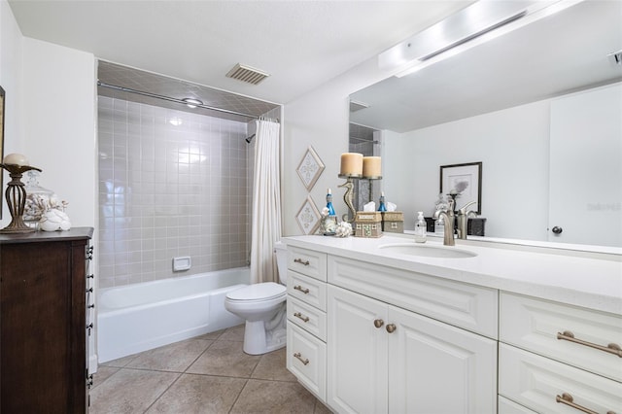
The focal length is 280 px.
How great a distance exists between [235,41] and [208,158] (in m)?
1.68

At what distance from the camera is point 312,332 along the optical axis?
148 centimetres

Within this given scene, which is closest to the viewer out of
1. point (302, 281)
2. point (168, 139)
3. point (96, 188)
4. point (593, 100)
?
point (593, 100)

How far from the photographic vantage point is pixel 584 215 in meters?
1.11

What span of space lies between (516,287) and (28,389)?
1.59 meters

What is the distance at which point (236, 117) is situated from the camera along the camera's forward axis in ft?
10.9

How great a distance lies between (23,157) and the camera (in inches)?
42.5

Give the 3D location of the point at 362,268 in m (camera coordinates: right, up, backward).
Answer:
(0.23, -0.27, -1.22)

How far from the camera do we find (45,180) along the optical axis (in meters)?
1.79

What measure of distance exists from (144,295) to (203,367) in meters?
1.24

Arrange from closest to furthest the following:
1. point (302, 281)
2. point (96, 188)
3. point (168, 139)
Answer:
point (302, 281), point (96, 188), point (168, 139)

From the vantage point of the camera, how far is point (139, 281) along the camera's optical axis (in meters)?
2.80

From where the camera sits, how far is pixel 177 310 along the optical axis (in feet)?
7.66

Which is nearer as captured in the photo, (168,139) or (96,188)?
(96,188)

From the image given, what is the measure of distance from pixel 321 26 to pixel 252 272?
2072 millimetres

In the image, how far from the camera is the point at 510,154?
1284mm

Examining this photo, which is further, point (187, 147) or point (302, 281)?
point (187, 147)

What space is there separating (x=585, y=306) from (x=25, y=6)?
2640 millimetres

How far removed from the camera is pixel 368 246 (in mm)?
1412

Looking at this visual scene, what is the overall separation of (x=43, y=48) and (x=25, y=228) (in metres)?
1.42

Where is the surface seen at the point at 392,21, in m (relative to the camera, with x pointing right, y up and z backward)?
(0.46, 1.04, -1.55)

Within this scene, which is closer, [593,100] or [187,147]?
[593,100]

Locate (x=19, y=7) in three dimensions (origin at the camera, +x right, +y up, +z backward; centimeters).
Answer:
(-154, 106, -146)
